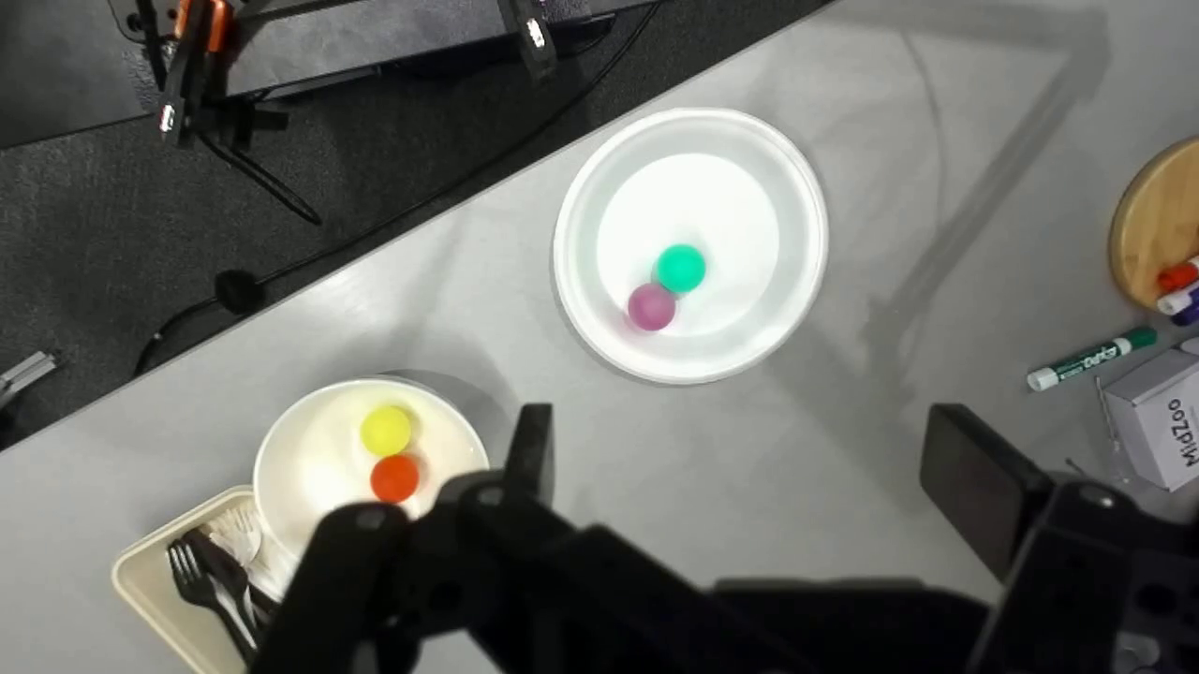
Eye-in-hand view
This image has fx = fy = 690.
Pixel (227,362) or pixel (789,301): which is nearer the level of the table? pixel (227,362)
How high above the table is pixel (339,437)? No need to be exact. about 2 cm
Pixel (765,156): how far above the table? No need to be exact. about 2 cm
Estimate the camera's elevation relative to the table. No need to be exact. about 57 cm
